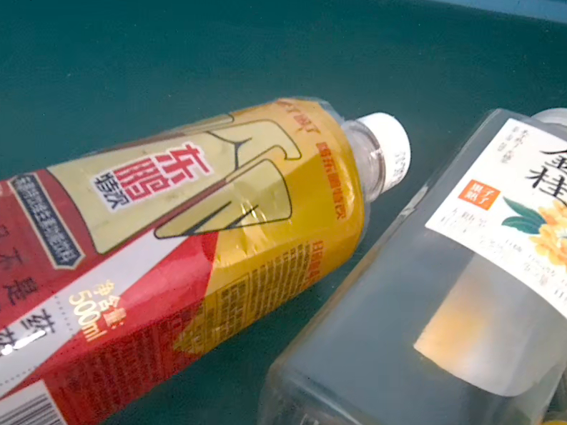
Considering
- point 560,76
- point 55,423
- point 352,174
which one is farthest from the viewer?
point 560,76

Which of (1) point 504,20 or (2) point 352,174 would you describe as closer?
(2) point 352,174

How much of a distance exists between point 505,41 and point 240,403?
30.3 cm

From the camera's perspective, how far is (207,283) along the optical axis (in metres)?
0.14

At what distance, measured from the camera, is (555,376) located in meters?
0.14

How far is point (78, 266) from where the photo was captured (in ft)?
0.39

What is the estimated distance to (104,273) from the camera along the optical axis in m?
0.12

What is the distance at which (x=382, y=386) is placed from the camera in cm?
12.3

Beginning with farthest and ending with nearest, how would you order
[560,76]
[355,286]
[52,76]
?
[560,76], [52,76], [355,286]

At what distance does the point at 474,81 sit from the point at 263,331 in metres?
0.21

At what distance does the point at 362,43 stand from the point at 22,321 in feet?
0.90

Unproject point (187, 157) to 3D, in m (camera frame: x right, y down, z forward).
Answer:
(-0.030, -0.014, 0.150)

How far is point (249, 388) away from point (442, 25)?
28.4cm

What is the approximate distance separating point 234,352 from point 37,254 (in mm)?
82

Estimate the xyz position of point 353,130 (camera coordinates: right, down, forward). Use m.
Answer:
(0.027, -0.028, 0.199)

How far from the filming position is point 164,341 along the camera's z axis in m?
0.13

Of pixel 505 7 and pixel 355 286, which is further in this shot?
pixel 505 7

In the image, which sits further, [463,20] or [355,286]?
[463,20]

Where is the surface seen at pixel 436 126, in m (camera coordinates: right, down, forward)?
(0.084, -0.041, 0.284)

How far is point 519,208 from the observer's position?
171 millimetres

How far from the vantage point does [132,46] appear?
11.62 inches

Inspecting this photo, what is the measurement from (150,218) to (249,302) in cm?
4.3

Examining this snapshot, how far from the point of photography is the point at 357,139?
7.77 inches
